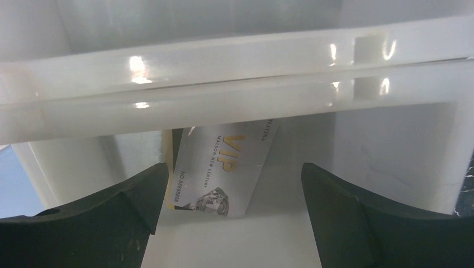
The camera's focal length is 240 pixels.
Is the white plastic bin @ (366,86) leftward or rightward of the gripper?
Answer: Right
